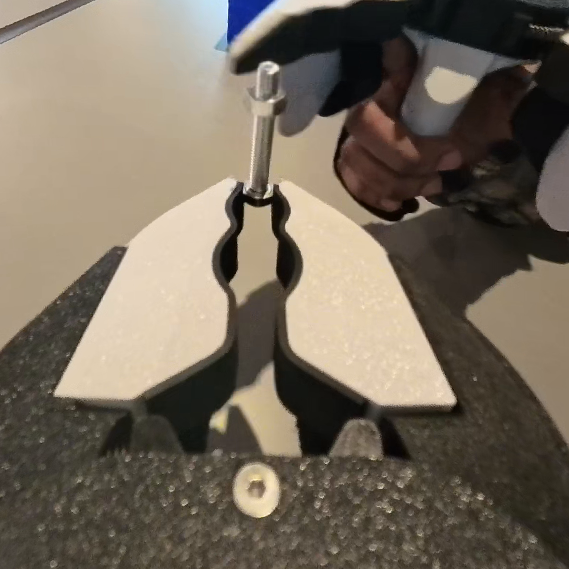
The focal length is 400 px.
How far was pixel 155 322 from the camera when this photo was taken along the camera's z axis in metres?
0.08

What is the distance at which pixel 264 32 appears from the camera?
0.10 metres

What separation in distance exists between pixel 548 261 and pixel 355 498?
0.35 metres

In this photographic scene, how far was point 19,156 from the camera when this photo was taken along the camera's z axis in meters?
0.27

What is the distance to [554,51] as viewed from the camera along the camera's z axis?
0.443 ft

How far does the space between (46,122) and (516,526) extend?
375mm

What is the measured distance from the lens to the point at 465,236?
0.33 metres

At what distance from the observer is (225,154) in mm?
331

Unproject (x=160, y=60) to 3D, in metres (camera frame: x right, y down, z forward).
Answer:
(-0.143, -0.259, 0.412)

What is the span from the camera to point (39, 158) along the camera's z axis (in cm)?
27.7

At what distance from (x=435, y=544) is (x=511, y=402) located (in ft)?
0.10

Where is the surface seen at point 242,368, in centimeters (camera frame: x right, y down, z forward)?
(-2.3, 4.1, 22.0)

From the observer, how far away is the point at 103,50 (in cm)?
39.7

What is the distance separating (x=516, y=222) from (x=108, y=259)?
33.1cm

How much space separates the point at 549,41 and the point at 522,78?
2.4 centimetres

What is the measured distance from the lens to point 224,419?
20.3 centimetres

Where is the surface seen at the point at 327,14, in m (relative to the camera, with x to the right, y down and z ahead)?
(0.014, -0.087, 0.116)
